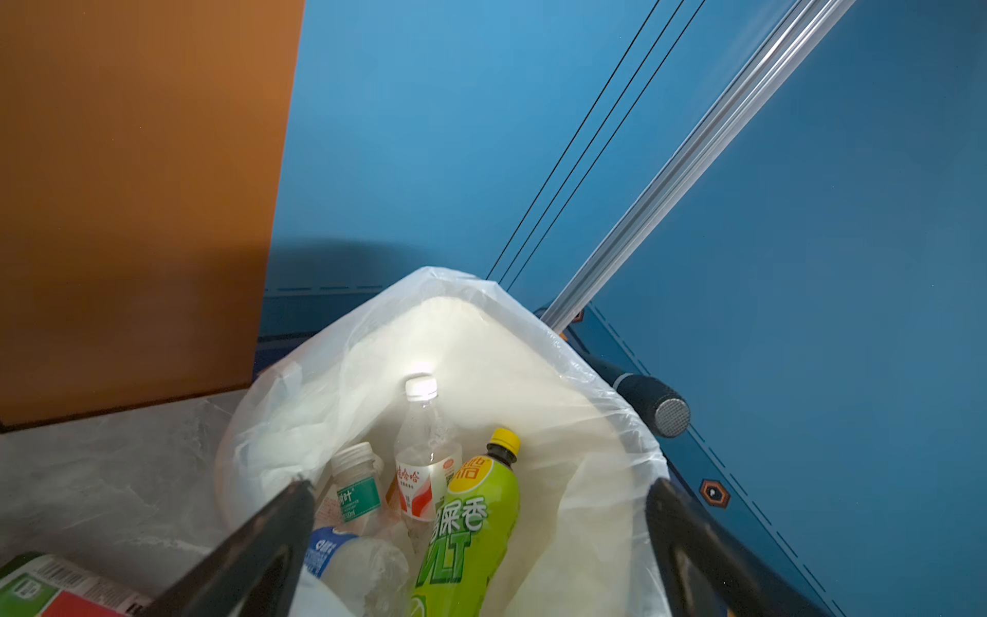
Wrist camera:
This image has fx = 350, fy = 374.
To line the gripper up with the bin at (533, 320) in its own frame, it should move 5.0 centimeters to the right and 6.4 centimeters down.
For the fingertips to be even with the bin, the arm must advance 20.8 centimeters.
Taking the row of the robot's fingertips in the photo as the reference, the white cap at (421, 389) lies above it.
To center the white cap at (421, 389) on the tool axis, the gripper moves 5.7 centimeters to the left and 13.9 centimeters down.
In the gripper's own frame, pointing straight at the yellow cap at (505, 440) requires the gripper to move down.
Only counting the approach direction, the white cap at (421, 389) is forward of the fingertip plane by 21.2 centimeters.
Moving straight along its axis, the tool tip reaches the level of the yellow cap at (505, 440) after 18.9 centimeters.
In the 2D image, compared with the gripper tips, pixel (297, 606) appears lower.
